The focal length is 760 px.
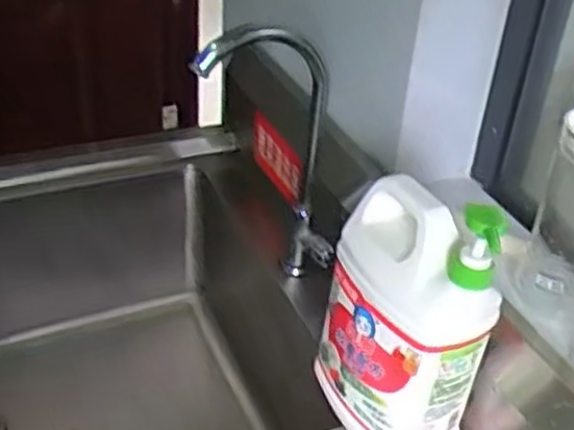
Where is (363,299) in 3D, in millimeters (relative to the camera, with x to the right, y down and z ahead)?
(63, 70, 631)

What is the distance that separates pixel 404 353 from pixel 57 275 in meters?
0.668

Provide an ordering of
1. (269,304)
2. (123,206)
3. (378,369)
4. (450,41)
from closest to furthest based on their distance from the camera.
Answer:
1. (378,369)
2. (450,41)
3. (123,206)
4. (269,304)

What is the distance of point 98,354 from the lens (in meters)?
1.077

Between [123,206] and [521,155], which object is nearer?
[521,155]

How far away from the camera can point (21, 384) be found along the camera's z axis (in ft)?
3.389

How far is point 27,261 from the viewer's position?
1.094m

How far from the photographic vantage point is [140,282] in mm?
1148

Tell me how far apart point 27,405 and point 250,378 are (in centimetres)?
35.4

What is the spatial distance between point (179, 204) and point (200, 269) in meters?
0.136

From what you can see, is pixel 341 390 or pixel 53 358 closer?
pixel 341 390

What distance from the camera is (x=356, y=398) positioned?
0.658 metres

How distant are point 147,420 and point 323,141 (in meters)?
0.465

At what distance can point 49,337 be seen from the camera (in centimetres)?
109.6

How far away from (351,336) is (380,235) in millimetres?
92

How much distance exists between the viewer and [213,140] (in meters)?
1.085

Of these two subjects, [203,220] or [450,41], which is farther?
[203,220]

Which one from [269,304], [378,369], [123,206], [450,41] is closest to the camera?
[378,369]

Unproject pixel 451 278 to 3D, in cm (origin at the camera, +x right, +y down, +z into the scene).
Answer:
(12.4, 4.8, 57.1)

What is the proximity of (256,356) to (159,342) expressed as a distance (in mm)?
184

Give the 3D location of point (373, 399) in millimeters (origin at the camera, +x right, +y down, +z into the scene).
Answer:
(73, 156, 643)

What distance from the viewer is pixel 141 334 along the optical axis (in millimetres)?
1117

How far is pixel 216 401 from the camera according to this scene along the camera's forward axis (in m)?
1.060
